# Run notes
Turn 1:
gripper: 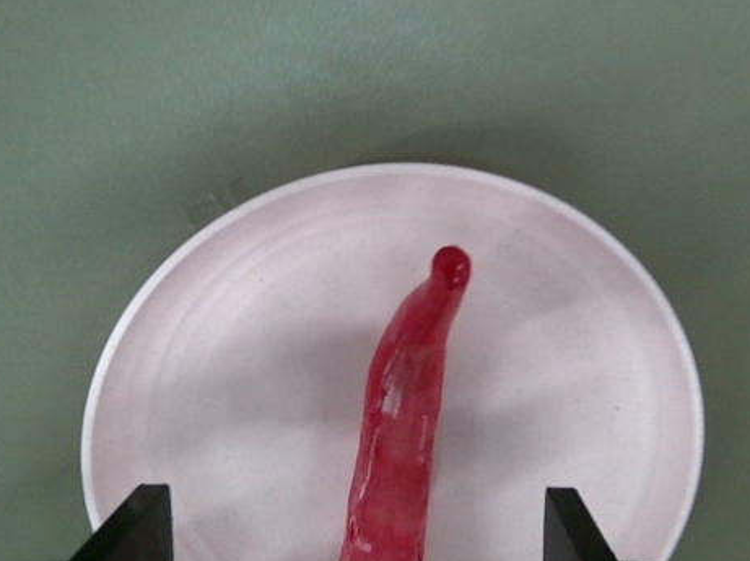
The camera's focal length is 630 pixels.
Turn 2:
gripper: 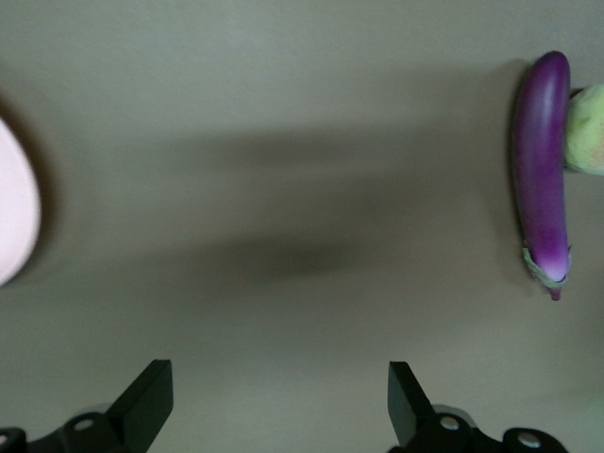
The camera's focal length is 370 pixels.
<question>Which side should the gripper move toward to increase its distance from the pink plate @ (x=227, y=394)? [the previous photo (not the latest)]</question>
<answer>Right</answer>
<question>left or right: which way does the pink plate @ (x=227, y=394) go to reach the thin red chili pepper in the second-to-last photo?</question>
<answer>Right</answer>
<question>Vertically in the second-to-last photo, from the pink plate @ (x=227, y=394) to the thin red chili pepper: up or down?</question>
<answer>Down</answer>
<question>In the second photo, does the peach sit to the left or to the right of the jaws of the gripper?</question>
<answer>Right</answer>
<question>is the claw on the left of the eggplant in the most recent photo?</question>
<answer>Yes</answer>
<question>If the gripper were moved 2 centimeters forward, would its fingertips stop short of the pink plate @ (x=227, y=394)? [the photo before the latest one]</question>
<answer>Yes</answer>
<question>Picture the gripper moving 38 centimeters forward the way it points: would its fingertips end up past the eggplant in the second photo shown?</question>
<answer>Yes</answer>
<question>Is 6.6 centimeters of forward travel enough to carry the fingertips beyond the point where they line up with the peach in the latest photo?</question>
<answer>No</answer>
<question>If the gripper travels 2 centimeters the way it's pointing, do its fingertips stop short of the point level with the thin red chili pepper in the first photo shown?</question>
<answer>Yes</answer>
